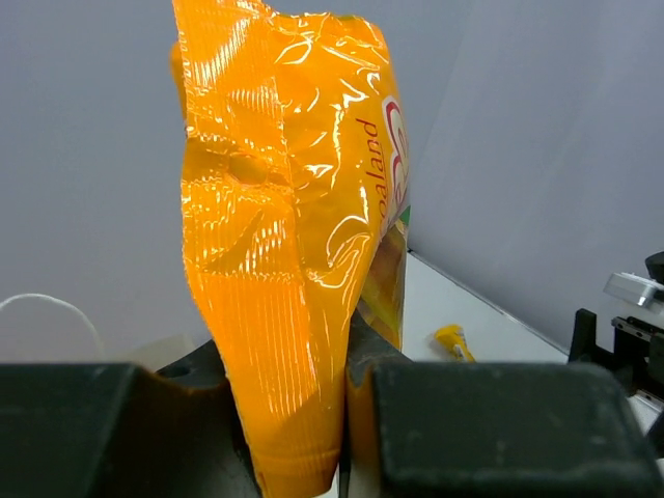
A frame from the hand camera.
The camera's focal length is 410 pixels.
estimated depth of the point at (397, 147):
11.2 centimetres
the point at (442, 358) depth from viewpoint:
72.8 centimetres
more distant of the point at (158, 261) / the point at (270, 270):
the point at (158, 261)
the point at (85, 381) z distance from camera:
3.6 centimetres
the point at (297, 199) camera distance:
8.0 centimetres
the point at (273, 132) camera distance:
8.2 centimetres
